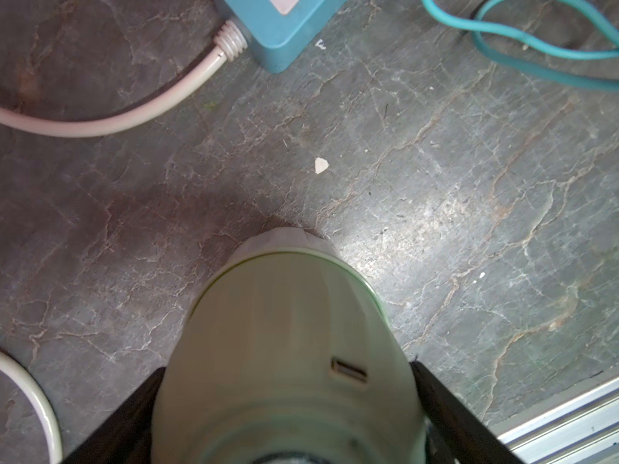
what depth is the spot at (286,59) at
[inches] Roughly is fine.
5
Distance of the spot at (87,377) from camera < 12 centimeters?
No.
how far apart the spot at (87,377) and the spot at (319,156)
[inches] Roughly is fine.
9
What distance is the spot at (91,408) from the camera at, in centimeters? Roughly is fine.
18
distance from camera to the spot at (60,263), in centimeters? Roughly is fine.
15
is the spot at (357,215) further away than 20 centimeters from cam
No.
